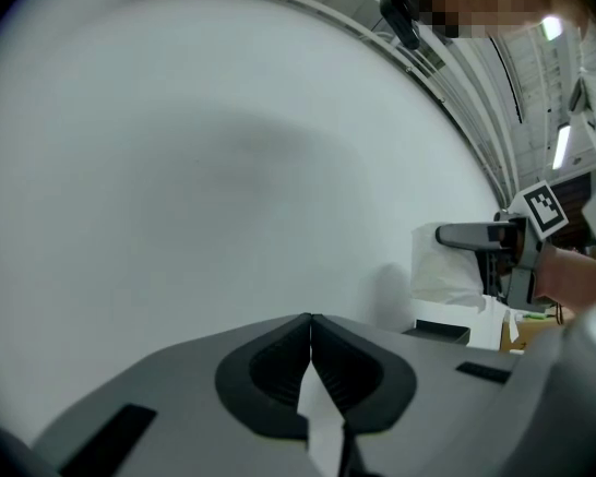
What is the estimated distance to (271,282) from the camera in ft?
0.514

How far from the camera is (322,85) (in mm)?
250

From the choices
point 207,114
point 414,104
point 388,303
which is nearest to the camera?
point 207,114

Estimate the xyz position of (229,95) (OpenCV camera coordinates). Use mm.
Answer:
(-96, -194, 174)

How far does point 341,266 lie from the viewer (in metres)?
0.189

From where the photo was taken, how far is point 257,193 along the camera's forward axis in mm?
167

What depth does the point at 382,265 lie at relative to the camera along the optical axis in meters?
0.213

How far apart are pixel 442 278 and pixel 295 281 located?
0.595 feet

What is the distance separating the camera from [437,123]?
0.420 metres

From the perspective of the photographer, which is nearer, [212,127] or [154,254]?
[154,254]

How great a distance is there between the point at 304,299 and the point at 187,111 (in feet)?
0.848

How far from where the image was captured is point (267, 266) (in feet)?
0.518

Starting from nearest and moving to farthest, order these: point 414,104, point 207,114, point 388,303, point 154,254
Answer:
point 154,254 → point 207,114 → point 388,303 → point 414,104

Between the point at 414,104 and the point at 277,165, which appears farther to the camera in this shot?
the point at 414,104

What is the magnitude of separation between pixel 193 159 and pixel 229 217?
0.246 ft

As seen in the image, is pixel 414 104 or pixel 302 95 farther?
pixel 414 104

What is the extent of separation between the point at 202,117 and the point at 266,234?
0.163 meters

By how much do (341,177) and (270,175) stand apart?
0.326 feet

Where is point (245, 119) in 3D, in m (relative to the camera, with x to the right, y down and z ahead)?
(-0.068, -0.149, 0.176)

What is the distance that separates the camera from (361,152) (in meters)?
0.245

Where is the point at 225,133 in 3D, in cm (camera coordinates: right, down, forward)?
(-8.5, -12.0, 16.4)

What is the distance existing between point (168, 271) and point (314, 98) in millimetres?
325

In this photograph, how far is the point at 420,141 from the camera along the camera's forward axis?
1.091 ft
